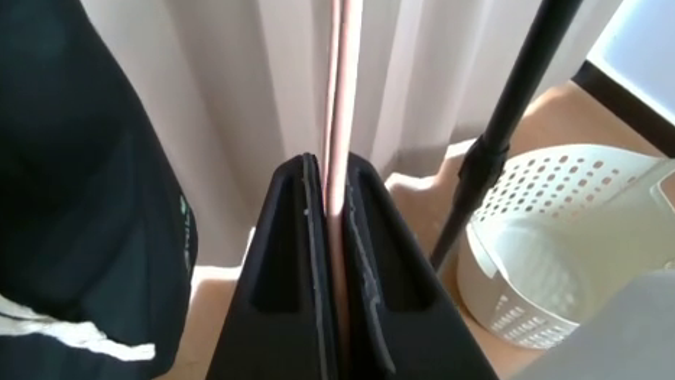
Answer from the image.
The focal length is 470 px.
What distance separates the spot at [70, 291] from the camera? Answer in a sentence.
The camera sees the spot at [70, 291] at a depth of 26.1 centimeters.
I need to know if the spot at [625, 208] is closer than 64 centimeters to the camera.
no
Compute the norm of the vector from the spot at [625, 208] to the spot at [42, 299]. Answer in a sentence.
The spot at [625, 208] and the spot at [42, 299] are 116.3 centimeters apart.
